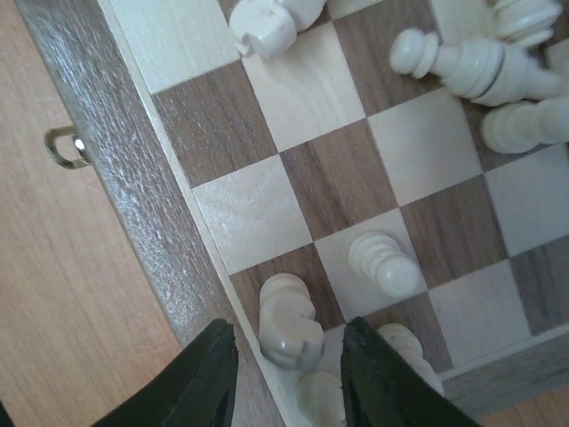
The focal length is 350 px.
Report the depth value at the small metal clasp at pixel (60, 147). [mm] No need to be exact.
~118 millimeters
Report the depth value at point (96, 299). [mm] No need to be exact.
~138 millimeters
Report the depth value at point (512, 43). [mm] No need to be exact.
~97 millimeters
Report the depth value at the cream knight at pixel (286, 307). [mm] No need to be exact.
~90 millimeters
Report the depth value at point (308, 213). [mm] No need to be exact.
~112 millimeters
